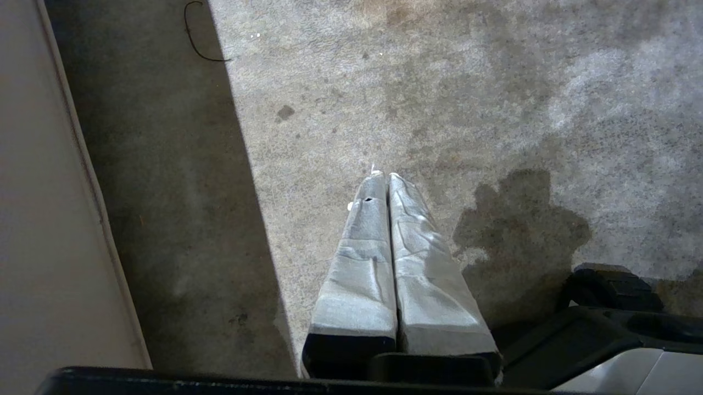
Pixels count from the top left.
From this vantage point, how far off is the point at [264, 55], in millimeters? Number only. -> 510
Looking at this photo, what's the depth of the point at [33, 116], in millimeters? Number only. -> 332
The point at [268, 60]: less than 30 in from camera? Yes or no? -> Yes
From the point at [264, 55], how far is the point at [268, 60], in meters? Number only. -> 0.008
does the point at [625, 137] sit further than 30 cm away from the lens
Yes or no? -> Yes
